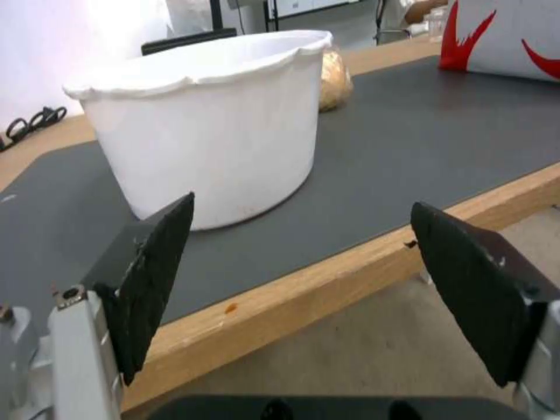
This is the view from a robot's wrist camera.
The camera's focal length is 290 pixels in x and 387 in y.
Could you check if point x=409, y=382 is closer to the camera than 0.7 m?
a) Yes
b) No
b
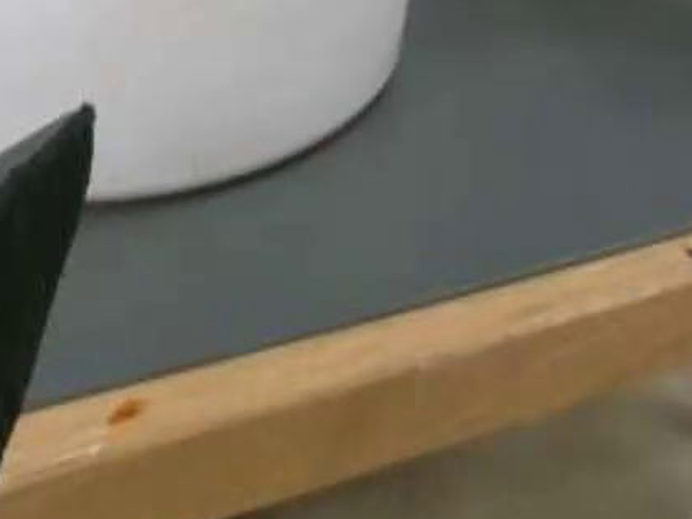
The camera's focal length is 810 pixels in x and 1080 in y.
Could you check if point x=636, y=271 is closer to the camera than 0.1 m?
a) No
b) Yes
a
